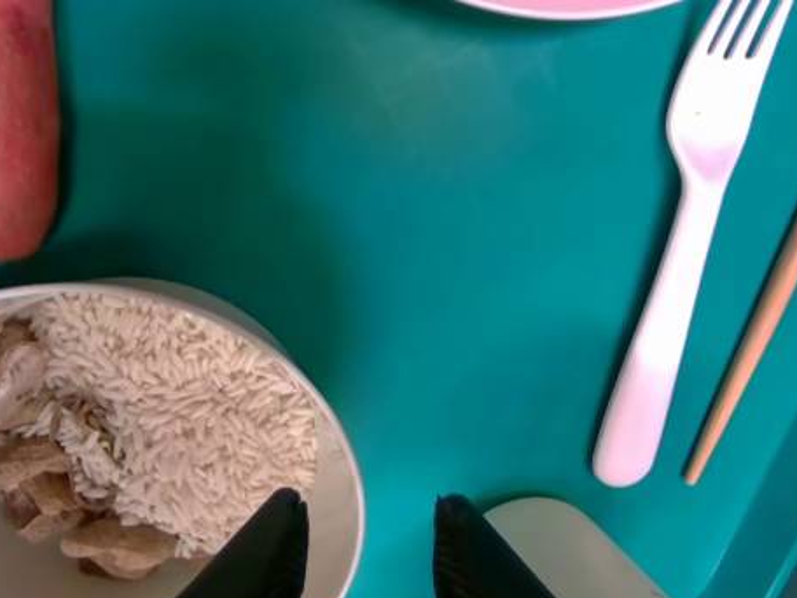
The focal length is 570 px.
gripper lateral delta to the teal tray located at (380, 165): 0.3 cm to the right
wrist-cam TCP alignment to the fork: 9.6 cm to the right / 6.3 cm up
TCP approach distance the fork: 9.5 cm
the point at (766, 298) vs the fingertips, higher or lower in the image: higher
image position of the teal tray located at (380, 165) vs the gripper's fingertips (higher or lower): higher
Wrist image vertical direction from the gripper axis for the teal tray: up
